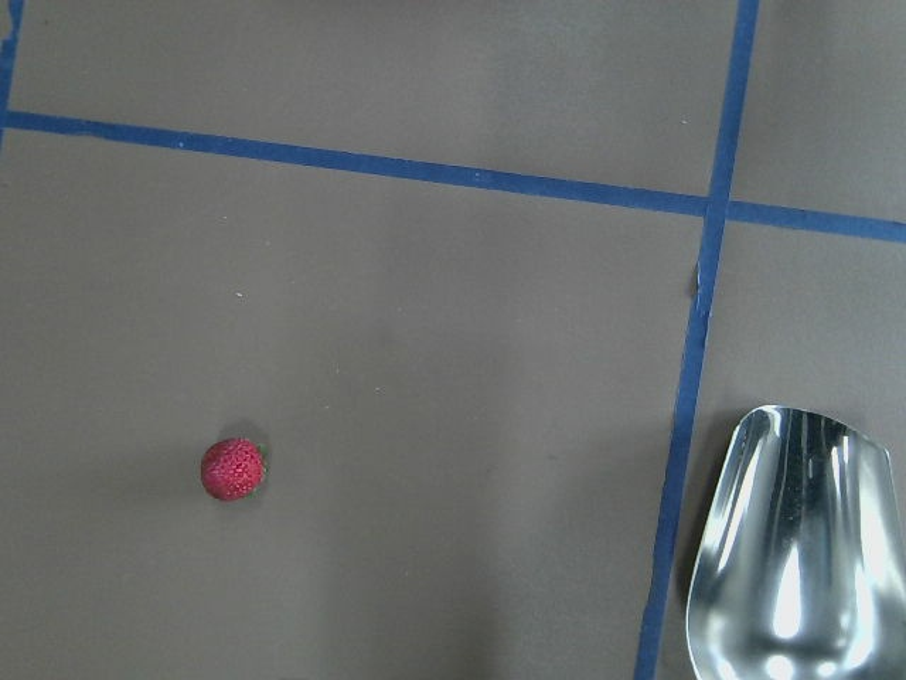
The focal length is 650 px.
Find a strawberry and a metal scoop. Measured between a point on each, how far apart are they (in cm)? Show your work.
Strawberry: pixel (234, 468), depth ≈ 32.7 cm
Metal scoop: pixel (792, 546), depth ≈ 31.1 cm
Difference in the image plane ≈ 27.3 cm
Depth difference = 32.7 - 31.1 = 1.6 cm
Distance = √(difference in the image plane² + depth difference²) = √(27.3² + 1.6²) = 27.3 cm
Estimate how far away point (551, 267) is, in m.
0.337
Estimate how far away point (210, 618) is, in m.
0.351
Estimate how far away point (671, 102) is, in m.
0.333
